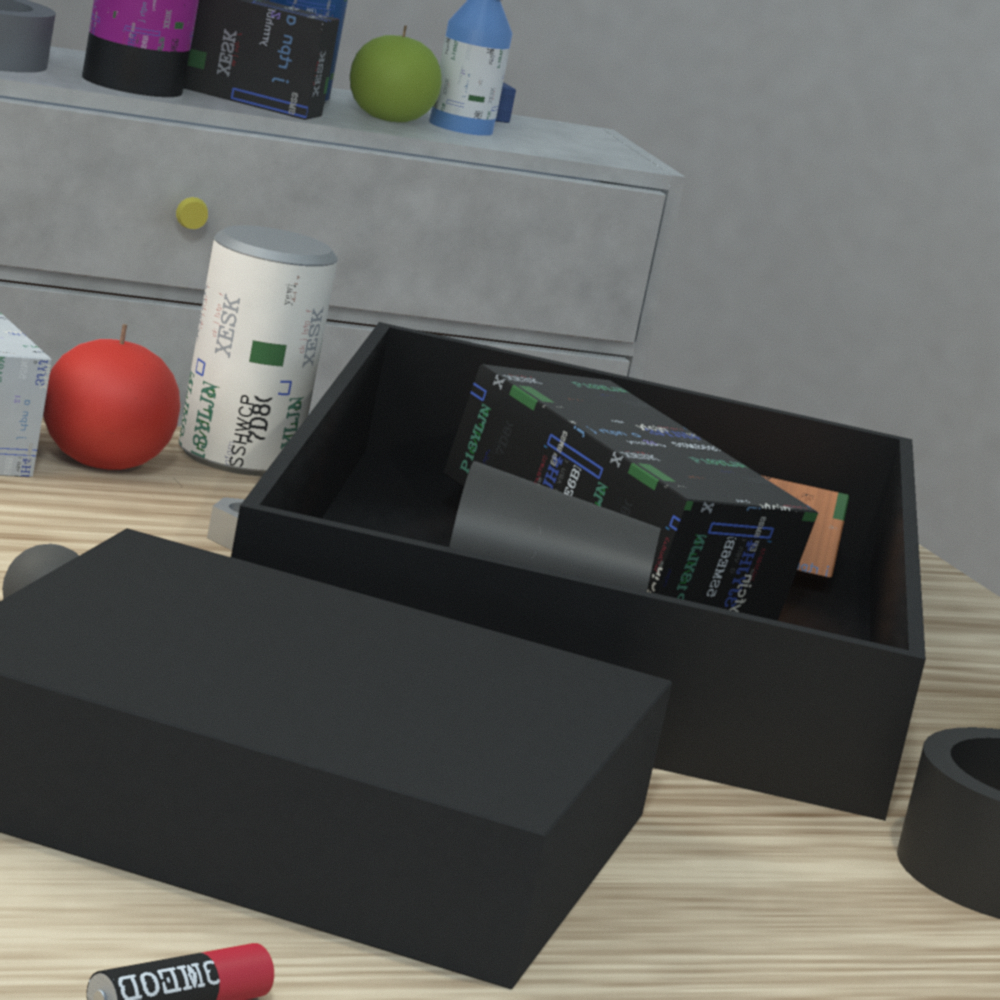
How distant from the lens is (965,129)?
3.858m

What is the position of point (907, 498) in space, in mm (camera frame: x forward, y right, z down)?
(1586, 206, -1)

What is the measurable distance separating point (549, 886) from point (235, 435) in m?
0.574

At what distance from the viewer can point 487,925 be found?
43.54 inches

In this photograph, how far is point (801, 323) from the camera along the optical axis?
3.998 meters

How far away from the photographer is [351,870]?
3.661ft

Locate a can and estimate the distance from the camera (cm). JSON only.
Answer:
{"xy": [256, 346], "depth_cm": 163.7}

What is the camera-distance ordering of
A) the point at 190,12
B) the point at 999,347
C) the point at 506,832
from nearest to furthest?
the point at 506,832, the point at 190,12, the point at 999,347

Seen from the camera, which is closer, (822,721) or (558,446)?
(822,721)

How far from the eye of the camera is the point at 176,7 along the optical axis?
2.662m

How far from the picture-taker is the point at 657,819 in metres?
1.297

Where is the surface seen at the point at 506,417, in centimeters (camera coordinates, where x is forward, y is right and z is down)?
(160.8, 0.3, -4.2)

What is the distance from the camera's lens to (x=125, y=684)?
1152 millimetres

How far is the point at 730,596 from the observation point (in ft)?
5.097

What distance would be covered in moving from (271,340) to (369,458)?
120mm

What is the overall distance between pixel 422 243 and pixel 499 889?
1695 millimetres

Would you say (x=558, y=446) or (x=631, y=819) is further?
(x=558, y=446)

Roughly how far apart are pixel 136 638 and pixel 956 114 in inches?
110.24
